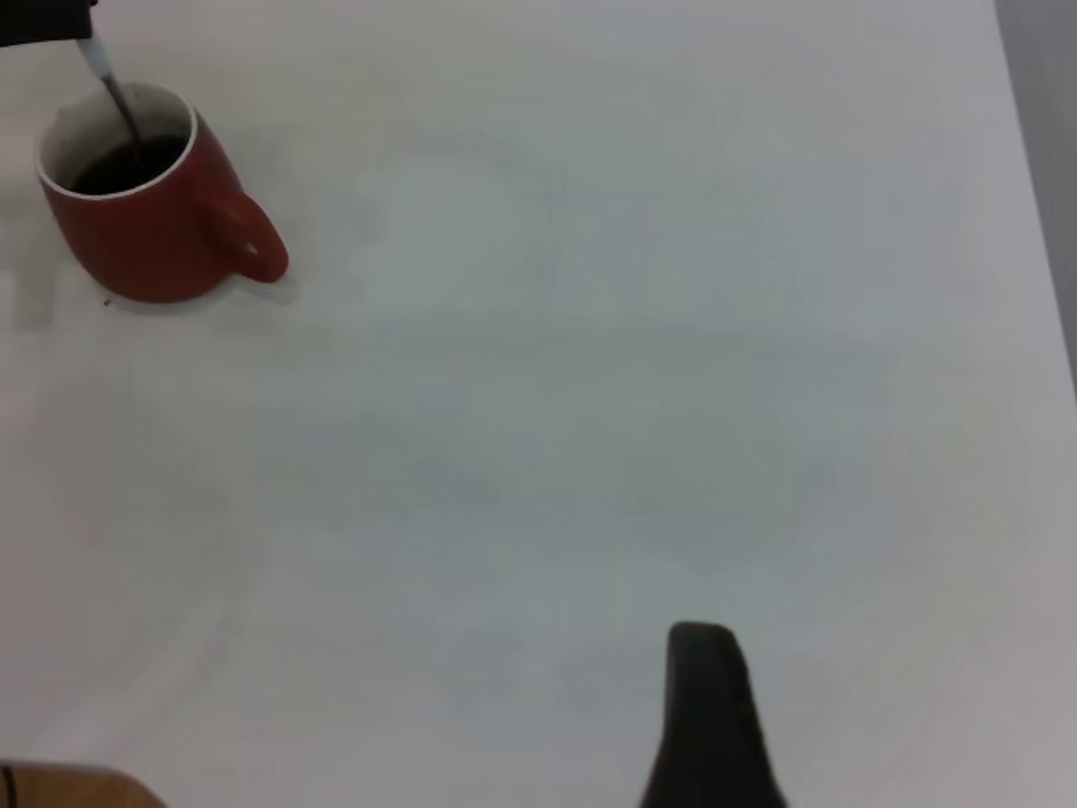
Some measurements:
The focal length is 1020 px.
Can the hand, opened 170 mm, get around the cup? (Y/N) Y
If I'm looking through this camera, how far away is the spoon? I'd say 550 mm.
Give the depth of the cup relative to the camera. It's about 511 mm away.
